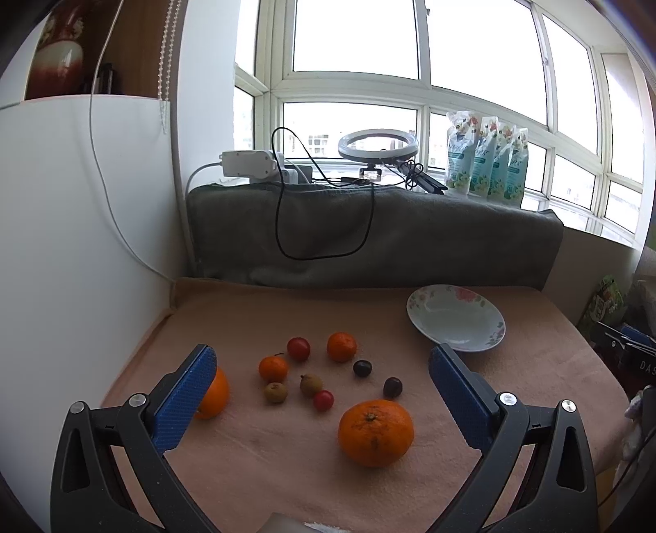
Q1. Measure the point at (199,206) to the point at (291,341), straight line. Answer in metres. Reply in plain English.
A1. Roughly 0.293 m.

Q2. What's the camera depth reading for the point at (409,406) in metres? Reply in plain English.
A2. I'd say 0.257 m.

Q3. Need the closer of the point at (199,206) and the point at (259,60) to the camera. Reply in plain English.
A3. The point at (199,206) is closer to the camera.

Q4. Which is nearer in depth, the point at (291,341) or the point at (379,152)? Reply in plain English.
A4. Closer: the point at (291,341)

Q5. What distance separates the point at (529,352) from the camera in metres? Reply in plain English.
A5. Close to 0.302 m.

